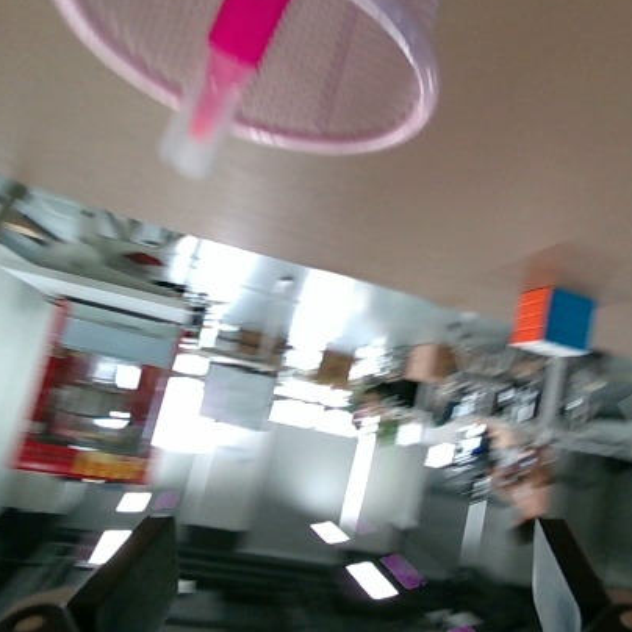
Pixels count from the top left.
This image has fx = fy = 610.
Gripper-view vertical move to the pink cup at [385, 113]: up
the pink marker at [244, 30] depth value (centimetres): 15.7
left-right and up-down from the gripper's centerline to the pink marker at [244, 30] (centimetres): 2.9 to the left, 13.3 up
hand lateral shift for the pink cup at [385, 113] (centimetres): 0.7 to the right
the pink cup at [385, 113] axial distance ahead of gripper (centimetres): 2.7
